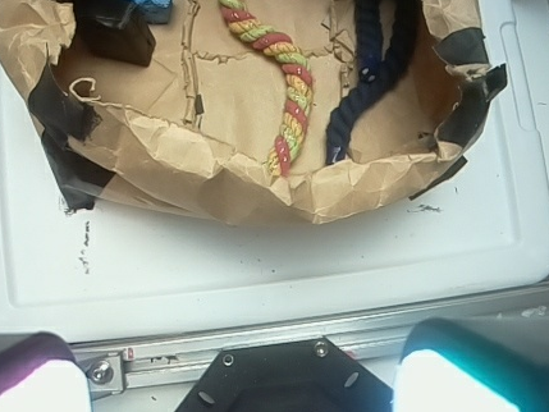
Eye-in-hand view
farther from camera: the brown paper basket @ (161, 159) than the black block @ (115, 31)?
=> No
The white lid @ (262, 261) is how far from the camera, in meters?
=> I'd estimate 0.296m.
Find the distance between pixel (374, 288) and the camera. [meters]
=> Approximately 0.301m.
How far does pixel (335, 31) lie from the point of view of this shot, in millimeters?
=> Close to 312mm.
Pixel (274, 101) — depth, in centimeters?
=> Its depth is about 30.6cm.
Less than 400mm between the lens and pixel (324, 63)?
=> Yes
